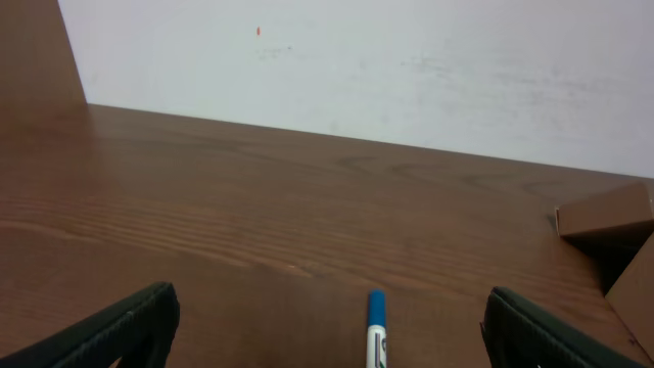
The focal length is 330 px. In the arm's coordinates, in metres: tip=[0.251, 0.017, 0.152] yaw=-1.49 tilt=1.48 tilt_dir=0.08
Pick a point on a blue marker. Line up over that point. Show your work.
Blue marker: at (375, 348)
Where the gripper would land: below the picture
Error right in the picture ~ 0.049 m
Error up in the picture ~ 0.085 m
Picture right, in the arm's axes = (cos(yaw), sin(yaw)) = (cos(-1.49), sin(-1.49)) = (0.081, -0.997)
Picture up, in the arm's axes = (-sin(yaw), cos(yaw)) = (0.997, 0.081)
Move = error right * picture right + error up * picture up = 0.049 * (0.081, -0.997) + 0.085 * (0.997, 0.081) = (0.089, -0.042) m
Target = tip + move = (0.251, 0.017) + (0.089, -0.042) = (0.340, -0.025) m
Distance to move = sqrt(0.089**2 + (-0.042)**2) = 0.098 m
Lined up before the move (within 0.02 m)? 0.098 >= 0.02, so no
